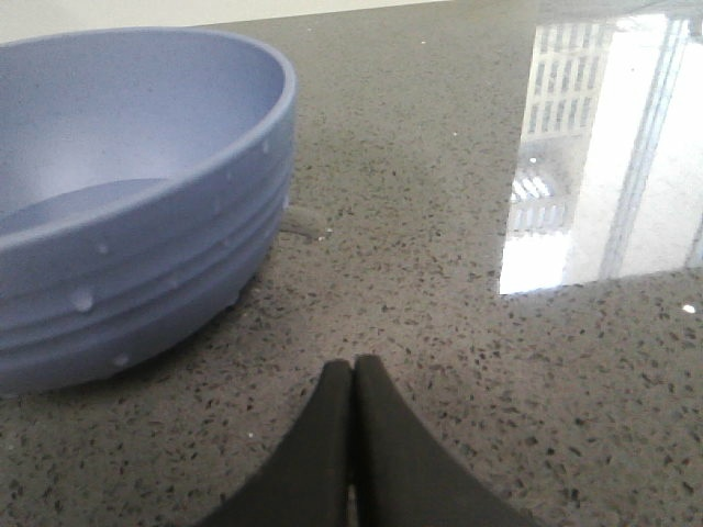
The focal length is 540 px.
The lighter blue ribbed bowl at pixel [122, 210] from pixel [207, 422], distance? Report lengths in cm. 7 centimeters
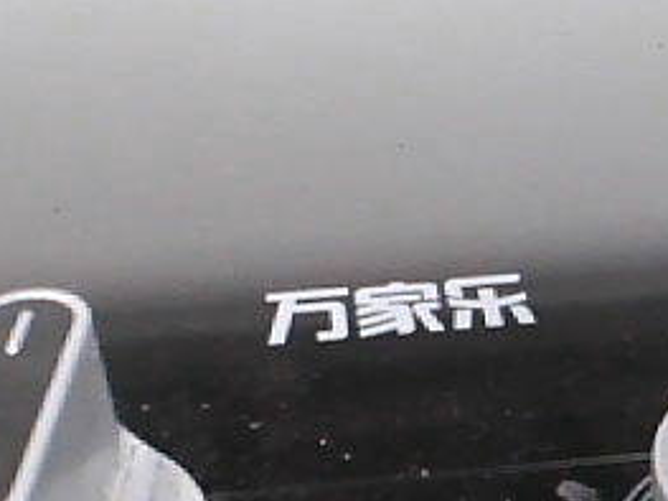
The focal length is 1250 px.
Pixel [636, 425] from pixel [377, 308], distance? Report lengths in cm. 5 centimeters
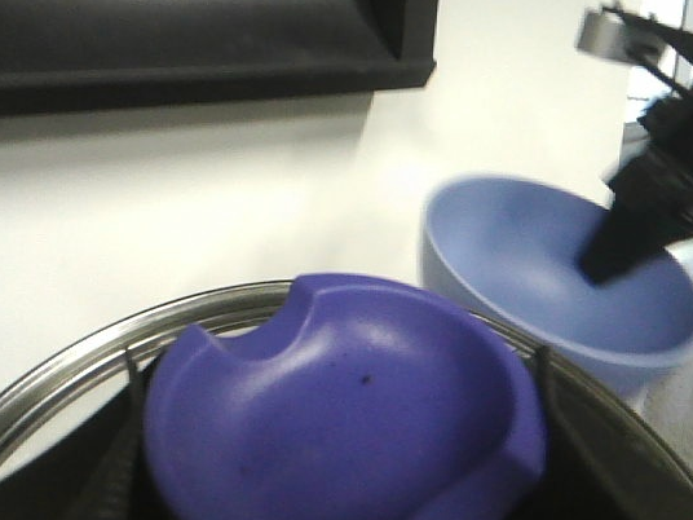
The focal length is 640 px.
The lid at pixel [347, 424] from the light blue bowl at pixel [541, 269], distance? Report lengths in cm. 31 centimeters
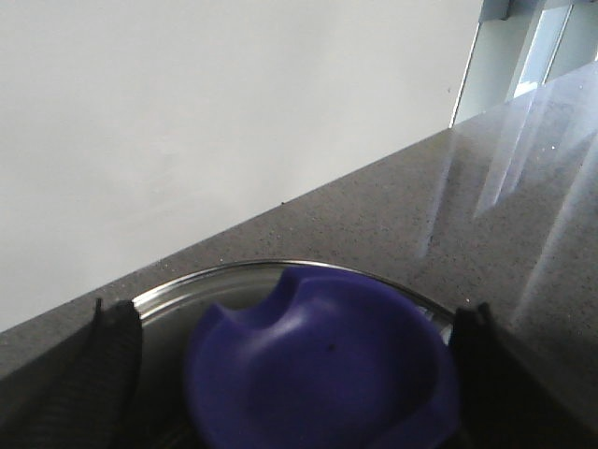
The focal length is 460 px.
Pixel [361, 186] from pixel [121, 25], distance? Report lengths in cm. 33 centimeters
